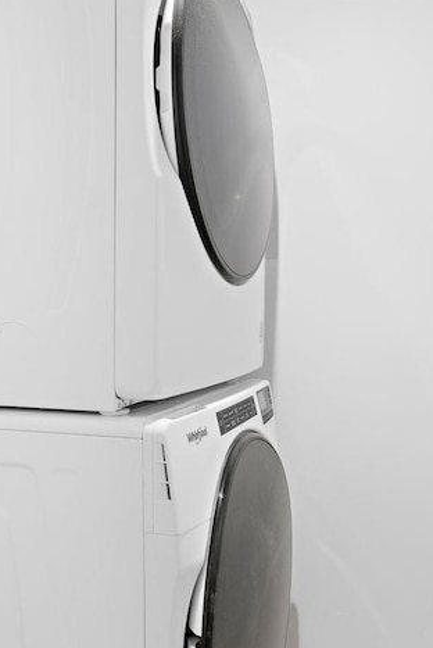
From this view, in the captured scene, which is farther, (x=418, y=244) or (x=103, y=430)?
(x=418, y=244)

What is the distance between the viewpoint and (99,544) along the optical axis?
1.13 meters

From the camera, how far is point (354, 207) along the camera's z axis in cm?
201

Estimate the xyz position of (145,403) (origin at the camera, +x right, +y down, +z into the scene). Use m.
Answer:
(-0.13, 0.14, 1.25)

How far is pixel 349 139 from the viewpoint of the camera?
2.02m

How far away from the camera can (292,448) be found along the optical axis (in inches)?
82.7

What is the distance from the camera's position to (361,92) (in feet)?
6.56

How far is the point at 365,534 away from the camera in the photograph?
6.57 feet

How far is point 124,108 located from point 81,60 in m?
0.12

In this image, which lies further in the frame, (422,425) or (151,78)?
(422,425)

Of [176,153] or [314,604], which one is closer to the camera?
[176,153]

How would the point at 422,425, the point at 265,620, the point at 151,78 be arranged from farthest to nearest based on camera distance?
1. the point at 422,425
2. the point at 265,620
3. the point at 151,78

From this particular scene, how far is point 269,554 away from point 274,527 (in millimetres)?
62

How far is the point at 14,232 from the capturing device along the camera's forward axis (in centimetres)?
120

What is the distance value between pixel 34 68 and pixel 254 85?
0.55 m

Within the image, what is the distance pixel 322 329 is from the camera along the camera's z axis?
2.05 m

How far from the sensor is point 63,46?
3.79 ft

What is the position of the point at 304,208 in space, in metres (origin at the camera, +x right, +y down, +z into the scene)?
(0.27, -0.35, 2.06)

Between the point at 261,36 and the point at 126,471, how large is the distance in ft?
4.99

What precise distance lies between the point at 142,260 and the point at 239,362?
524 mm

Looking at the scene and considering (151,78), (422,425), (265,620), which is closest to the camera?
(151,78)

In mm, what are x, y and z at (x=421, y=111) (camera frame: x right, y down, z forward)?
(582, -603, 1940)

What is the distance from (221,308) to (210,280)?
0.09 m
